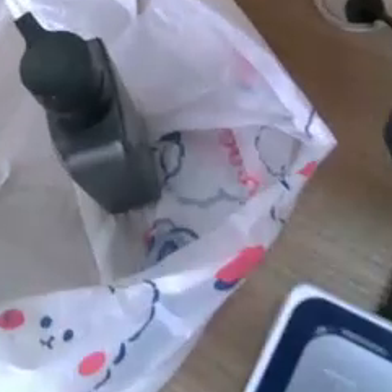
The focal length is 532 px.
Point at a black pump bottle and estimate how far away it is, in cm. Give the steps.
Pixel: (88, 129)
Edges: (48, 128), (124, 91)
Span in the image = sqrt((124 - 48)^2 + (128 - 91)^2) = 85 px
True span ≈ 4.0 cm
Distance = focal length * true span / span in the image = 532 * 4.0 / 85 = 25.0 cm
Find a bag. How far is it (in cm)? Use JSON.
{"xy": [21, 334], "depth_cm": 23.6}
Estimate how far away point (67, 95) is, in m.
0.217
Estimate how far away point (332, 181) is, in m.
0.307
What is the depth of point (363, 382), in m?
0.211
